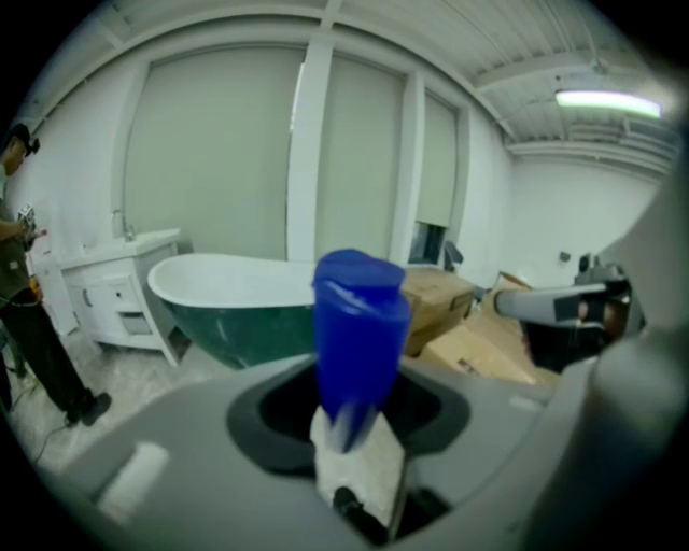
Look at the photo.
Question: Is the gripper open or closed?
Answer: Unclear from this view

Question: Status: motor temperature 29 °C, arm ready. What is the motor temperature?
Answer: 29 °C

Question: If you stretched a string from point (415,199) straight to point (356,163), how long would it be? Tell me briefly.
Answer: Around 58.9 centimetres, point to point.

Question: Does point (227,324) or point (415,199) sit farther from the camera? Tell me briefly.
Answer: Point (415,199) is farther.

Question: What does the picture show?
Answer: A wide-angle view from a gripper with a blue object in front of it, in a white room with a bathtub, a sink cabinet, cardboard boxes and a person standing at the left.

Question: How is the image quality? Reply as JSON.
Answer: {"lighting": "indoor, fairly even", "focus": "soft, somewhat blurry", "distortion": "strong fisheye"}

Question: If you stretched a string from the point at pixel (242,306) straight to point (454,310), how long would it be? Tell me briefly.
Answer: Estimated: 122.1 centimetres.

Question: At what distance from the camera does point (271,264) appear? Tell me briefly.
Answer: About 106.7 centimetres from the camera.

